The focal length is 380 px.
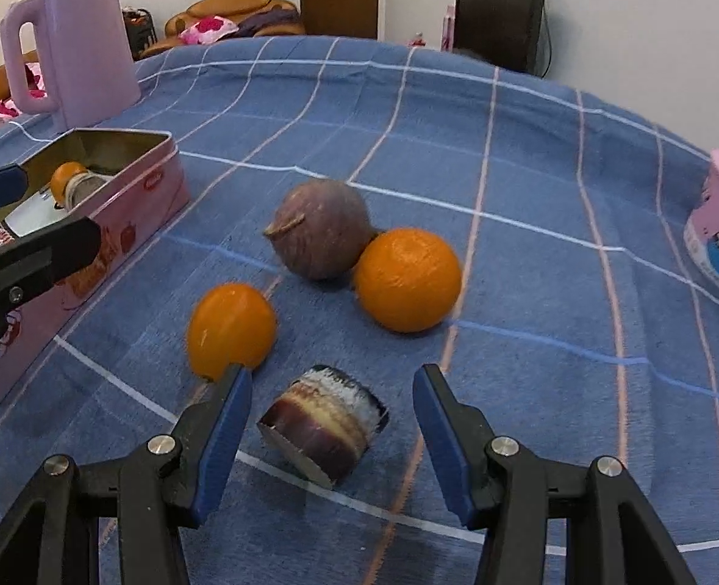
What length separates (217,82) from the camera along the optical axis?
0.38 m

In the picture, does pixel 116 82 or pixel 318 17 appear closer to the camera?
pixel 116 82

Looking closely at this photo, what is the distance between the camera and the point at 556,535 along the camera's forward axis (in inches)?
4.00

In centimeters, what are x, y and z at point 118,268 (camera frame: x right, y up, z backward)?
(-14.0, 1.3, -18.6)

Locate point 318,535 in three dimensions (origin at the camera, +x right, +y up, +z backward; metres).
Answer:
(-0.012, -0.081, -0.106)

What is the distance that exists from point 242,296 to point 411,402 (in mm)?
77

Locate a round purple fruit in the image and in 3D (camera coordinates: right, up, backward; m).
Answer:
[323, 236], at (-0.015, 0.023, -0.154)

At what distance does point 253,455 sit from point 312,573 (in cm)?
4.9

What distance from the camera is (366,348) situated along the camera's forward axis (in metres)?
0.16

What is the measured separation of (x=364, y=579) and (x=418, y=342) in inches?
3.96

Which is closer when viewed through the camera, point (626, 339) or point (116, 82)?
point (626, 339)

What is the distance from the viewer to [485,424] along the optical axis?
0.09 metres

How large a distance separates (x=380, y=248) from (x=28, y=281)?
5.18 inches

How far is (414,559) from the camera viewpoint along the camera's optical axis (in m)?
0.10

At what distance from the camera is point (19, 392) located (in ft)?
0.41

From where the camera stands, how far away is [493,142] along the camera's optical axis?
29.8 centimetres

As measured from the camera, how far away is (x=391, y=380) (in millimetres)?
149

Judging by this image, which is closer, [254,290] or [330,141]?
[254,290]
